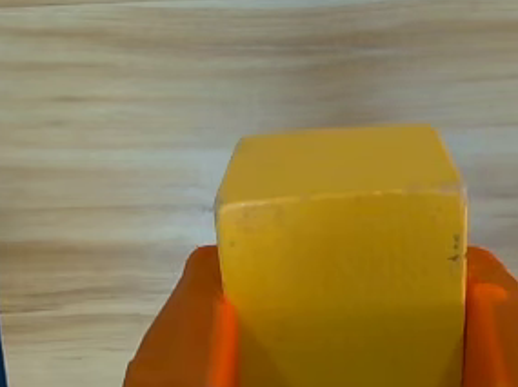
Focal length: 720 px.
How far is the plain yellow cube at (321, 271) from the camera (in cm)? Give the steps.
True size ≈ 4.0 cm
Edges: (222, 276), (463, 264)
Size in the image = √((463 − 222)² + (276 − 264)²) = 241 px
Distance = focal length × true size / size in the image = 720 × 4.0 / 241 = 12.0 cm
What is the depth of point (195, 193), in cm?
28.4
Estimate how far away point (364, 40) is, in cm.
26.9
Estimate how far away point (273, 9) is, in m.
0.267
